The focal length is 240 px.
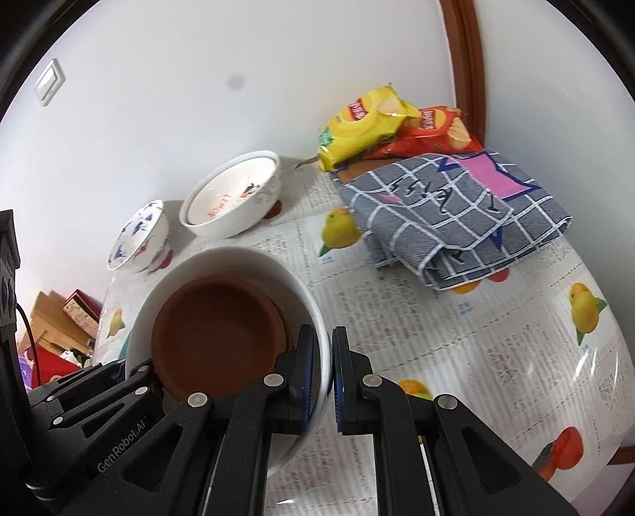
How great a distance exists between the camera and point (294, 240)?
337mm

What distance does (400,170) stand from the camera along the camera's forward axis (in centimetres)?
29.4

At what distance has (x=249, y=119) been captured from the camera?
39.0 centimetres

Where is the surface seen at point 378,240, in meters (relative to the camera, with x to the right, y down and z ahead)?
(0.062, -0.034, 0.265)

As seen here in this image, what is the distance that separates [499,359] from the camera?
17.9 centimetres

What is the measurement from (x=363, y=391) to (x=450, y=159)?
326 millimetres

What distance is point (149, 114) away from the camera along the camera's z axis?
0.310 metres

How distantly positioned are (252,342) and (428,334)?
175mm

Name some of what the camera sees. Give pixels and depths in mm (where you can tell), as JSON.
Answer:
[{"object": "folded grey checked cloth", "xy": [457, 214], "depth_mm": 253}, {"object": "blue-patterned bowl", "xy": [138, 233], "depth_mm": 448}, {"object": "brown clay dish", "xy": [214, 329], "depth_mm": 119}, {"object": "plain white bowl", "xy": [238, 259], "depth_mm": 125}, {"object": "wide white bowl", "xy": [230, 206]}]

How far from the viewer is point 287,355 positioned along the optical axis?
0.092 metres

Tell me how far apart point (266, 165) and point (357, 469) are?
1.514 ft

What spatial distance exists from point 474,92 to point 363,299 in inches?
20.60

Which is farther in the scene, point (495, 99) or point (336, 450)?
point (495, 99)

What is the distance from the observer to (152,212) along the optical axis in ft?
1.456

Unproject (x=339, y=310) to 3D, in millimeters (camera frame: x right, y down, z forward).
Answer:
(18, 43, 261)

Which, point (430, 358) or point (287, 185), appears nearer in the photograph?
point (430, 358)

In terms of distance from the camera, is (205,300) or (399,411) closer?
(399,411)

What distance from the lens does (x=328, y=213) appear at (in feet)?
1.128
